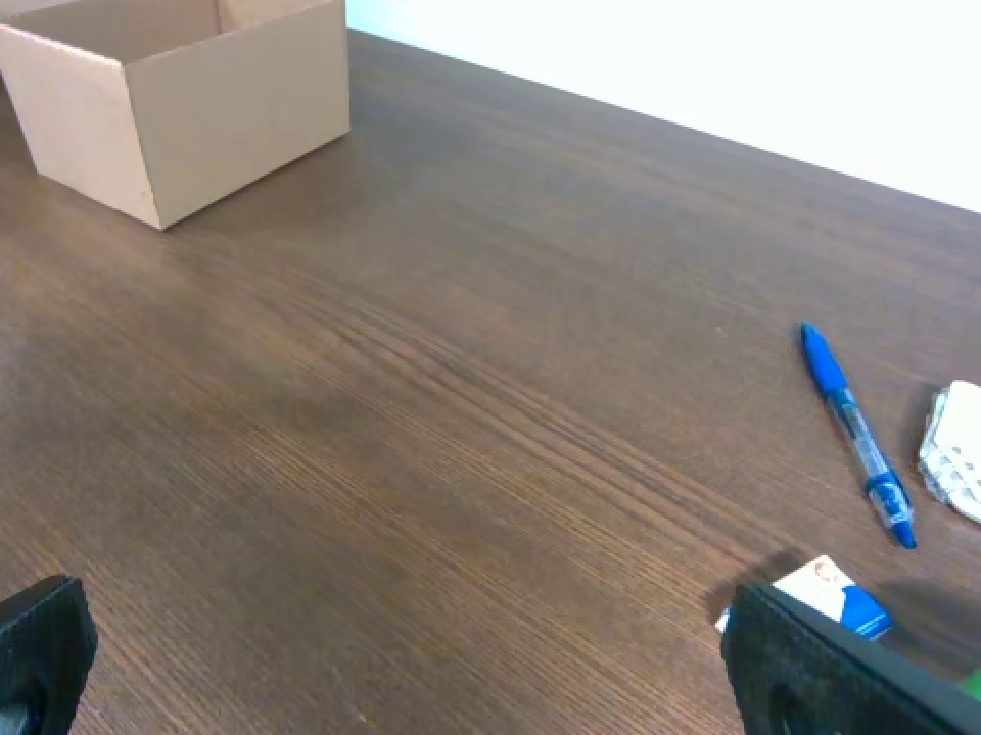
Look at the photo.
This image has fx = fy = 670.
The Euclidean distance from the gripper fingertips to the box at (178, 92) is 37.6 centimetres.
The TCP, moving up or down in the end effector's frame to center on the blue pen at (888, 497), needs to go 9.8 centimetres down.
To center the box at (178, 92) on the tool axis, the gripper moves 13.9 centimetres left and 5.6 centimetres up.
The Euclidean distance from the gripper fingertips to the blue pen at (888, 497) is 27.9 centimetres.
